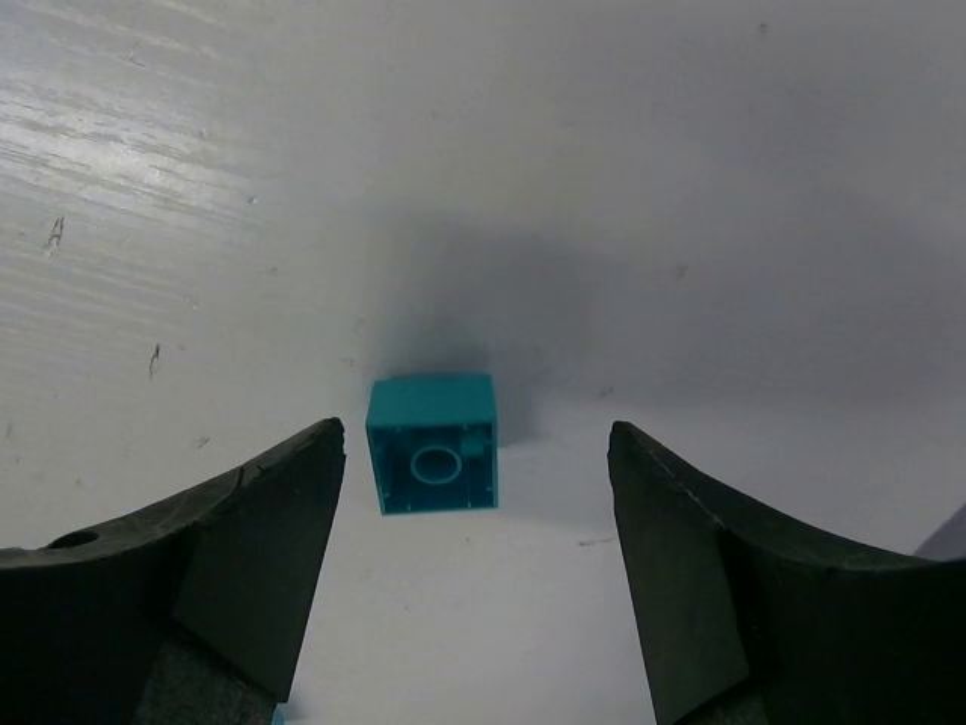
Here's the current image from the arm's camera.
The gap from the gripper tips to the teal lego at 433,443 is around 1.0 cm.
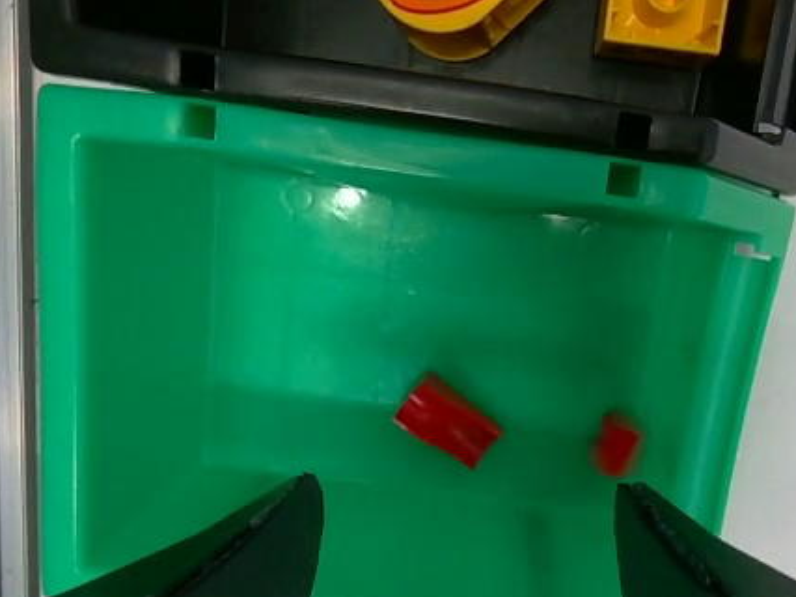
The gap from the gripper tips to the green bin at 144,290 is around 10.3 cm.
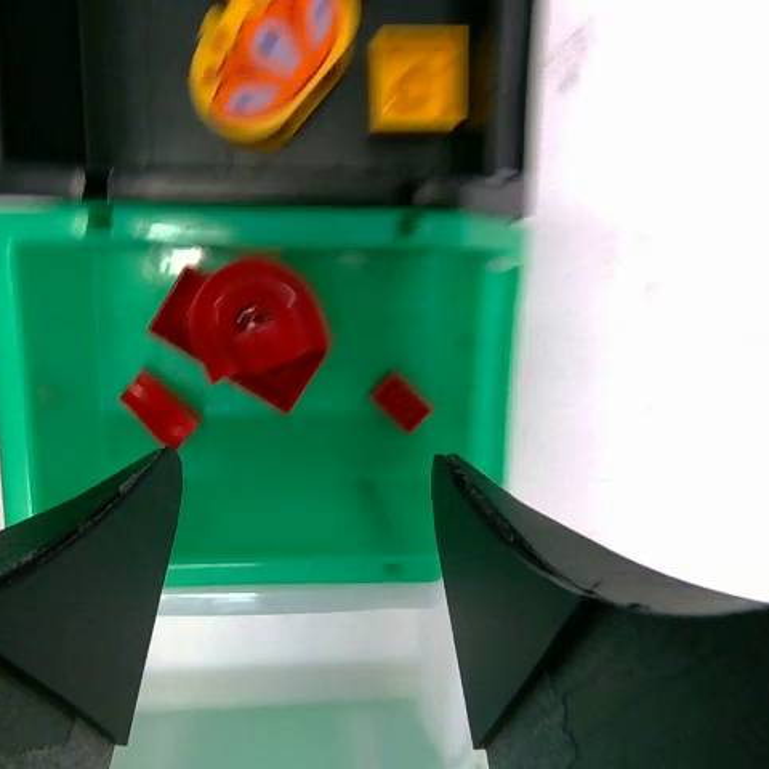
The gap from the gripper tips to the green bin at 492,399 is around 11.4 cm.
